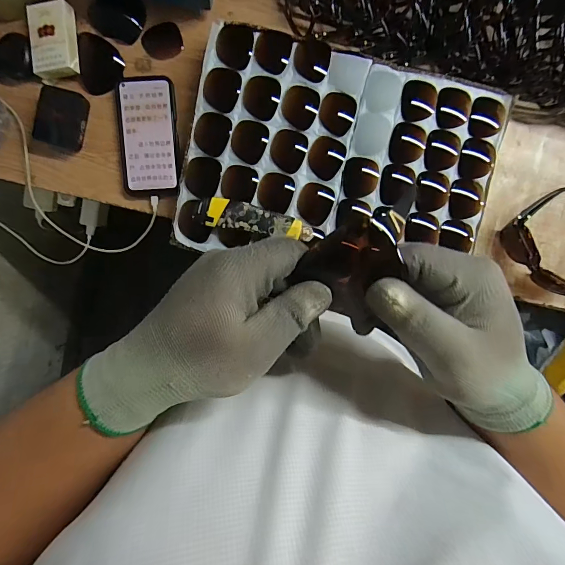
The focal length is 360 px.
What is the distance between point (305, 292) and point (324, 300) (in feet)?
0.042

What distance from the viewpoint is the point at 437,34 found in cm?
48.2

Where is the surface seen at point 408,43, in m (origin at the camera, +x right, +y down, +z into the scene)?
(0.171, -0.326, 0.490)

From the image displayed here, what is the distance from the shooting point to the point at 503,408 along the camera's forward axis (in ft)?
0.763

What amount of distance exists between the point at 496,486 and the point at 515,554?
0.041 metres

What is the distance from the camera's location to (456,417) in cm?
28.2

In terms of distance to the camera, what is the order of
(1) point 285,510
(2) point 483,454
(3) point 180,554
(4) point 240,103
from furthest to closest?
(4) point 240,103
(2) point 483,454
(1) point 285,510
(3) point 180,554

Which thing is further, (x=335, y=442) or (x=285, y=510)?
(x=335, y=442)

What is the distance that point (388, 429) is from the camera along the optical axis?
25.9 centimetres

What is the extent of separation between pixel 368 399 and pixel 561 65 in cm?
51.9

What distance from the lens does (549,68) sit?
19.31 inches

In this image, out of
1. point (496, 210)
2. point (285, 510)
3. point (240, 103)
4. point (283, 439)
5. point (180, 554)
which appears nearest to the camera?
point (180, 554)

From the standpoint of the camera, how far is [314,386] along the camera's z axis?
0.879 feet

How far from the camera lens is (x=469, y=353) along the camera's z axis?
0.653ft

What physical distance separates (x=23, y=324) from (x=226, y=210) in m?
0.776

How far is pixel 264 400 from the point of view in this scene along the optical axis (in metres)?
0.254

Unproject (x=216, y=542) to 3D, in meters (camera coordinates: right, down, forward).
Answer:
(-0.031, 0.121, 0.175)

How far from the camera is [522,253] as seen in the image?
55.4cm

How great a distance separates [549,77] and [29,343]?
1221 millimetres

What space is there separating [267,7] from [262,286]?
1.630ft

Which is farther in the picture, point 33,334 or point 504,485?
point 33,334

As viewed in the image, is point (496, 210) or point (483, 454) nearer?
point (483, 454)

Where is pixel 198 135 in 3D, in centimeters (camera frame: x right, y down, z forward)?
(-11.3, -19.7, 47.5)
